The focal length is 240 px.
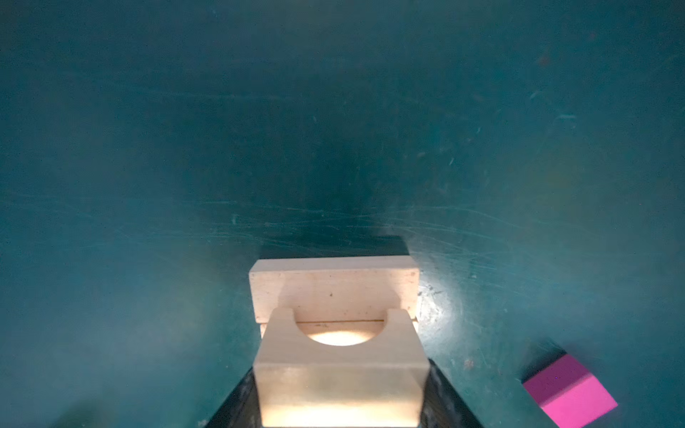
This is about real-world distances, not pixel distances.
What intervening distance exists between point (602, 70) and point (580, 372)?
13.3cm

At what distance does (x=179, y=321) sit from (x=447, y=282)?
0.140 m

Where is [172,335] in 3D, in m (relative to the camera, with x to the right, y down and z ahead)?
(-0.089, 0.049, 0.129)

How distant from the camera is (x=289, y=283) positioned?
103mm

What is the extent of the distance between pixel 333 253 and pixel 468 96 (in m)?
0.084

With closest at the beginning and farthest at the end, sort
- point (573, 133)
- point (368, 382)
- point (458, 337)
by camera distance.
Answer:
point (368, 382), point (573, 133), point (458, 337)

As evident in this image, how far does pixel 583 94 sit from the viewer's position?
9.6 cm

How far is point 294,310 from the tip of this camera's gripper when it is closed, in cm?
3.0

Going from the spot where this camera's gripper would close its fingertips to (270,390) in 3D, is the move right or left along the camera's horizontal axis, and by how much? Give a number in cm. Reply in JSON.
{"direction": "left", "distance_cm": 2.1}

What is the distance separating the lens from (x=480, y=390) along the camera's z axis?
0.140 m

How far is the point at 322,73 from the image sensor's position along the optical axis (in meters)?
0.094

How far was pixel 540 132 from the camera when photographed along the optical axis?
0.100 meters

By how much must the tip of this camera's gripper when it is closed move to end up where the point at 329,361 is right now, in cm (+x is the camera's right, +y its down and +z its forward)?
(-0.2, -1.4, -1.7)

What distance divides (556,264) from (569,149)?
1.98 inches

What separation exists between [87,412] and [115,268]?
10.1 centimetres

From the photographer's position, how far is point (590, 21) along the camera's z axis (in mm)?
89

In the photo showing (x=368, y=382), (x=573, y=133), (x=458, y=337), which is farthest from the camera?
(x=458, y=337)

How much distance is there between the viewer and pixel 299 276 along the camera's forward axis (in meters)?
0.102

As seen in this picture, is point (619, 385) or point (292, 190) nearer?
point (292, 190)

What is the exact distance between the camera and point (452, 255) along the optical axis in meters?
0.116

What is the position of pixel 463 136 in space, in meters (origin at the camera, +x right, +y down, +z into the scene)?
(0.053, -0.039, 0.100)

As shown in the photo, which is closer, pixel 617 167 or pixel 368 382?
pixel 368 382

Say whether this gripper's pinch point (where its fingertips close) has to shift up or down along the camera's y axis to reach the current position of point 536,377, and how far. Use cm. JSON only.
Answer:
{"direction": "down", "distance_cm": 2.4}

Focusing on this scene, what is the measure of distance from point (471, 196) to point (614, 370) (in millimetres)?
134

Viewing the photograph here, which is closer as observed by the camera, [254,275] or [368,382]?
[368,382]

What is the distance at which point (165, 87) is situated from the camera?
0.095m

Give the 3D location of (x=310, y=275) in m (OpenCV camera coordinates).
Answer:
(-0.012, 0.016, 0.102)
